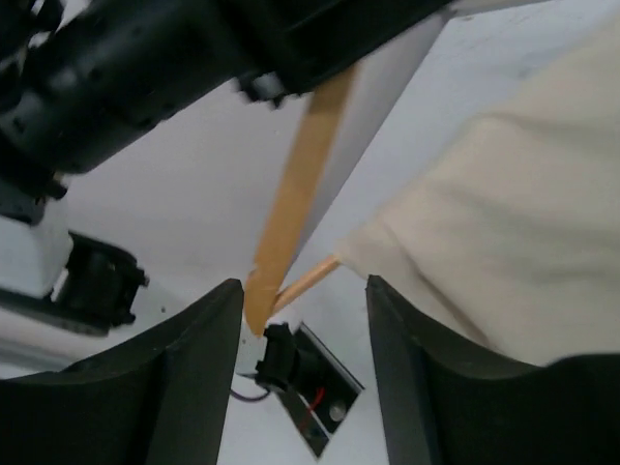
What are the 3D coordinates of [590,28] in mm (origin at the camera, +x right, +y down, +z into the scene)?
(404, -293, 573)

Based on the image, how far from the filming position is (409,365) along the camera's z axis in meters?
0.08

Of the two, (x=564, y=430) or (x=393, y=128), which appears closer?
(x=564, y=430)

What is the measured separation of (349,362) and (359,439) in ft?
0.36

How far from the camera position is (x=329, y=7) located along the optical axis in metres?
0.15

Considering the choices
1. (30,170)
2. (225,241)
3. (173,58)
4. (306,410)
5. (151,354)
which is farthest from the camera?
(225,241)

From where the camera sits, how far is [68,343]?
776 mm

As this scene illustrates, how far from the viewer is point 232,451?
2.381ft

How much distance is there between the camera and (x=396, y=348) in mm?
90

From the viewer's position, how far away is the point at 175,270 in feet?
2.69

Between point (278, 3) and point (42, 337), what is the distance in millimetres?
822

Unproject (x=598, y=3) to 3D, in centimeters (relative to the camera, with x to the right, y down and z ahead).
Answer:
(42.2, -33.5, 58.3)

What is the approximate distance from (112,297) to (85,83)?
0.31 meters

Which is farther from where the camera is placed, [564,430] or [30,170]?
[30,170]

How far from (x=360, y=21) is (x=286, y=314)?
687 mm

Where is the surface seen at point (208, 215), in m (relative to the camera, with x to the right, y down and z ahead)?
(-0.200, -0.033, 0.814)

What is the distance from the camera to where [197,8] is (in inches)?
5.57

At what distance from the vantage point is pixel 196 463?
91 mm

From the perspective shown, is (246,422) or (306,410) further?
(246,422)

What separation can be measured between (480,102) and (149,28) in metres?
0.64

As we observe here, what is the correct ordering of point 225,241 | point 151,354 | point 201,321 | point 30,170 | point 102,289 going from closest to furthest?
point 151,354
point 201,321
point 30,170
point 102,289
point 225,241

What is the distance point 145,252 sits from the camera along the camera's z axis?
77.8 cm

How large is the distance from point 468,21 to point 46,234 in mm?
812
